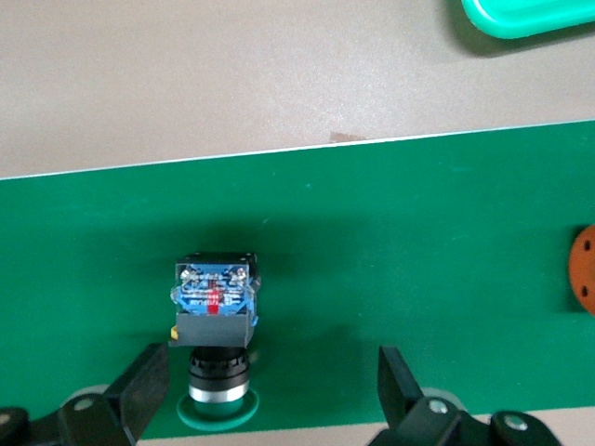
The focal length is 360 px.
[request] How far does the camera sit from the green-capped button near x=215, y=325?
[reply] Around 14.9 centimetres.
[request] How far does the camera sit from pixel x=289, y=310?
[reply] Around 18.6 centimetres.
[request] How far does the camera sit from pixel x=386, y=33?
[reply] Around 23.1 centimetres.
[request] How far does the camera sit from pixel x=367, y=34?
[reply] Around 23.1 centimetres.
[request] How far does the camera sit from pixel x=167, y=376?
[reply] Around 15.0 centimetres.
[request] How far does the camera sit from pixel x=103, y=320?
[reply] Around 18.9 centimetres.
